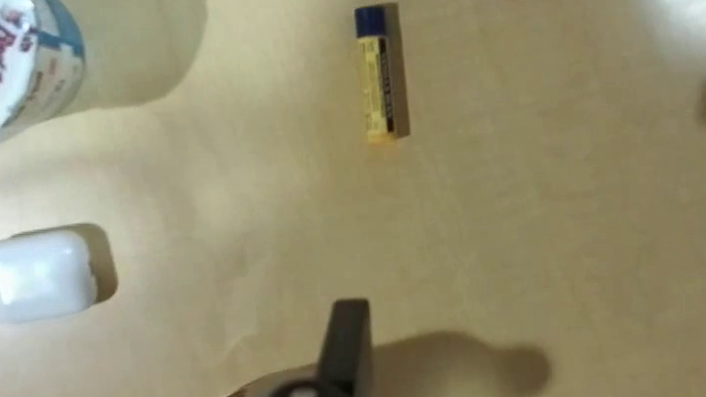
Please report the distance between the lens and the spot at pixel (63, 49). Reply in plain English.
The depth is 36.5 cm.
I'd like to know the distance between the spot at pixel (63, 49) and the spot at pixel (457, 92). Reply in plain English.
It's about 19.2 cm.
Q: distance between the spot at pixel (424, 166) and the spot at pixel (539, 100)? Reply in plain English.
It's about 7.1 cm.
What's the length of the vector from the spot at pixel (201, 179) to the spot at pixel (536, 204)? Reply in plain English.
Approximately 18.2 cm.
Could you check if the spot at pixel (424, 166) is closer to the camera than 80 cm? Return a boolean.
True
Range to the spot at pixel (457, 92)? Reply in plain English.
The camera is 39.1 cm from the spot at pixel (457, 92).
